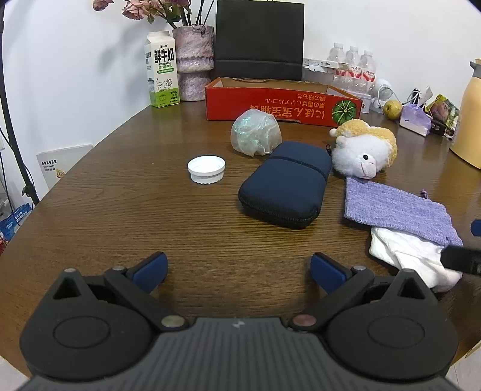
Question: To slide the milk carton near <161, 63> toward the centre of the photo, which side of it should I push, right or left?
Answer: left

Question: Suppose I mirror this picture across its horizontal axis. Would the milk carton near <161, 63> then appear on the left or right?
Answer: left

